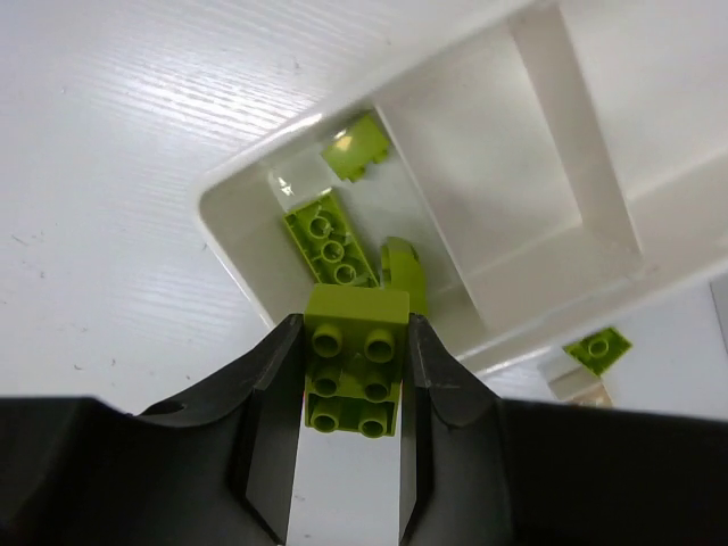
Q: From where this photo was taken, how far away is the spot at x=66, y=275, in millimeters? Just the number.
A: 285
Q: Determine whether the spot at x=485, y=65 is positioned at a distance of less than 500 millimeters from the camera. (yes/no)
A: Yes.
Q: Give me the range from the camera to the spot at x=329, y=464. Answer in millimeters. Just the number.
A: 339
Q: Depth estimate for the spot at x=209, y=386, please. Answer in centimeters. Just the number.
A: 8.6
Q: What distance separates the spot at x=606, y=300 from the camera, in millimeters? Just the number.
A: 210
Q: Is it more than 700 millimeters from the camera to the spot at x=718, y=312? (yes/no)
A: No.
